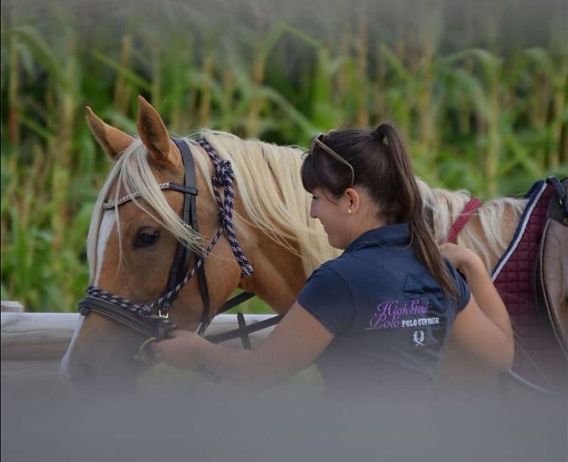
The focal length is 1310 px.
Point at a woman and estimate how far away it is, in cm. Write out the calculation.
Pixel: (368, 286)
Edge pixels: (262, 387), (425, 221)
Apparent size = sqrt((425 - 262)^2 + (387 - 221)^2) = 233 px
Actual size: about 42.9 cm
Distance = focal length * actual size / apparent size = 1310 * 42.9 / 233 = 241.2 cm
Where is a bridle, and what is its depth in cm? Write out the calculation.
Pixel: (181, 262)
Edge pixels: (141, 351), (226, 161)
Apparent size = sqrt((226 - 141)^2 + (351 - 161)^2) = 208 px
Actual size: about 45.7 cm
Distance = focal length * actual size / apparent size = 1310 * 45.7 / 208 = 287.8 cm
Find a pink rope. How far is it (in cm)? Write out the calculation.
Pixel: (462, 220)
Edge pixels: (447, 241), (477, 198)
Apparent size = sqrt((477 - 447)^2 + (241 - 198)^2) = 52 px
Actual size: about 11.9 cm
Distance = focal length * actual size / apparent size = 1310 * 11.9 / 52 = 299.8 cm
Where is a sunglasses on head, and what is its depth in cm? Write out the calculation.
Pixel: (331, 153)
Edge pixels: (313, 137), (354, 175)
Apparent size = sqrt((354 - 313)^2 + (175 - 137)^2) = 56 px
Actual size: about 10.7 cm
Distance = focal length * actual size / apparent size = 1310 * 10.7 / 56 = 250.3 cm
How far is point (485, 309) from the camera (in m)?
2.607
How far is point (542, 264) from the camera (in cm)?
281.3
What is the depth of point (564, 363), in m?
2.817
